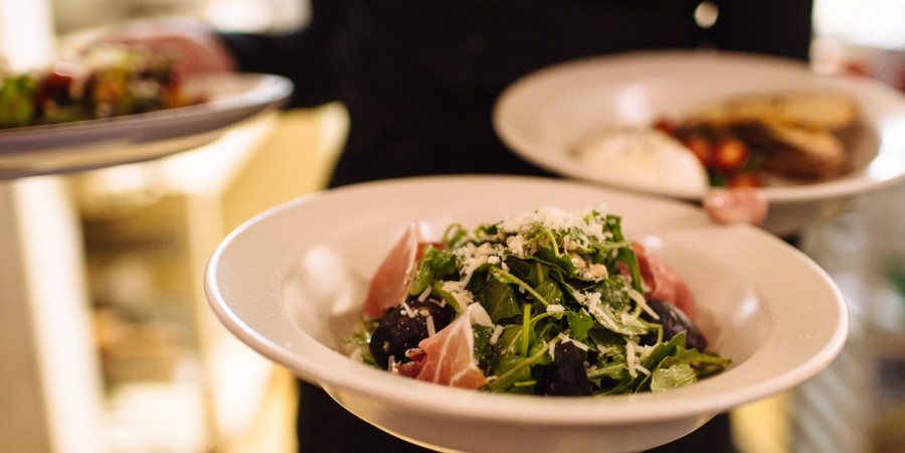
Q: how long the salad in bowl at pixel (533,310) in real life
Use centimeters. Answer in a sentence.
A: Physically, the salad in bowl at pixel (533,310) is about 15.1 centimeters in length.
Q: Compute the norm of the vector from the salad in bowl at pixel (533,310) to the roasted beet at pixel (406,329). Use centimeters. Answer in a sentence.
A: Measured point to point, the salad in bowl at pixel (533,310) and the roasted beet at pixel (406,329) are 5.2 centimeters apart.
